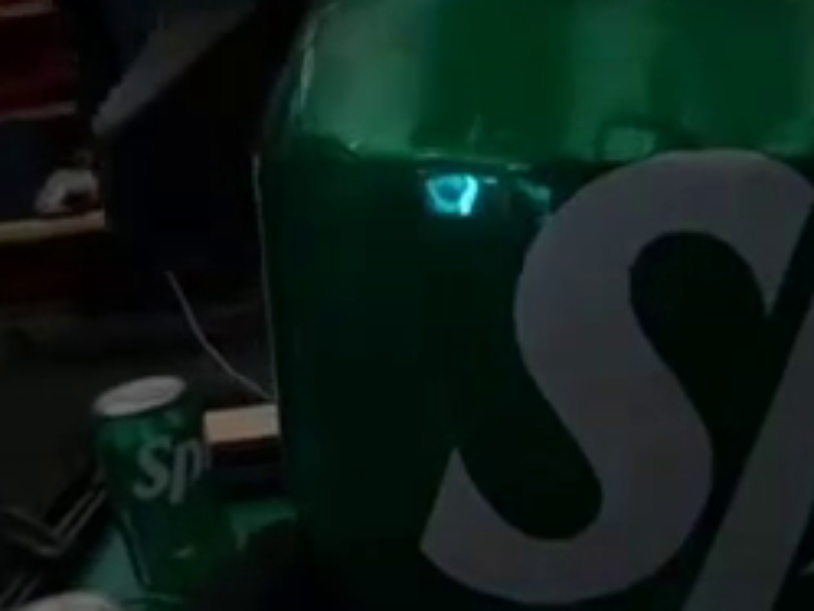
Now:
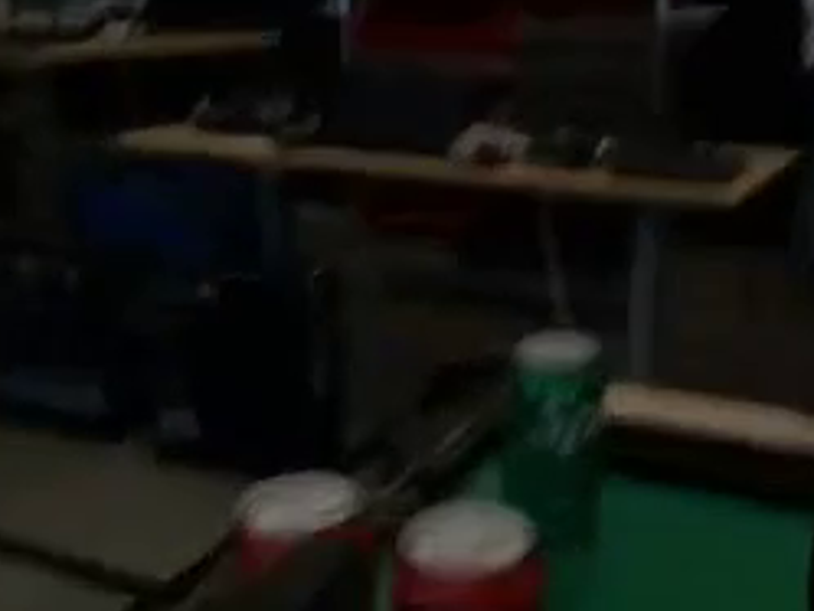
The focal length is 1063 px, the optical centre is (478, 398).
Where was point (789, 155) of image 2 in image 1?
hidden
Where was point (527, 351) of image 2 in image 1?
[103, 407]
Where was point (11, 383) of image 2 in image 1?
out of view
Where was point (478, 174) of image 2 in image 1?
[72, 222]
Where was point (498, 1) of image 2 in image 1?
[51, 43]
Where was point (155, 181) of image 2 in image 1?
out of view
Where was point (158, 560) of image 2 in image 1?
out of view
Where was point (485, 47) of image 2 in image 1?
[50, 93]
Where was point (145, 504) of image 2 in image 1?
out of view
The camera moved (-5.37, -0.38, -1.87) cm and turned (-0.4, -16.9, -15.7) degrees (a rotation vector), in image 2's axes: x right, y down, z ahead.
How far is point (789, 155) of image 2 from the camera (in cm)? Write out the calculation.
In image 1: hidden, so can't triangulate
Depth ≈ 286.6 cm
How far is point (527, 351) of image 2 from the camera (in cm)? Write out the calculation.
In image 1: (103, 407)
Lens distortion: small
Without the rotation = (103, 407) rotated by (0.4, 16.9, 15.7) degrees = (439, 345)
Shift in x = 439 - 527 = -88 px
Pixels from centre = 439 - 478 = -39 px
Depth = (focal length * move right - pixels from centre * move ahead) / shift = (1063 * (-5.37) - (-39) * (-1.87)) / (-88) = (-5708.31 - 72.93) / (-88) = -5781.24 / (-88) = 65.7 cm
